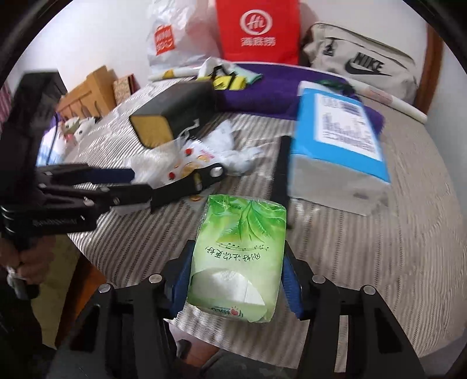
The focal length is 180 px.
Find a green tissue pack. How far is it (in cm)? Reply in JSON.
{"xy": [238, 259], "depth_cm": 9.6}
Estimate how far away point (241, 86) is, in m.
0.28
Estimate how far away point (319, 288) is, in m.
0.07
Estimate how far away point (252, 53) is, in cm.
39.7
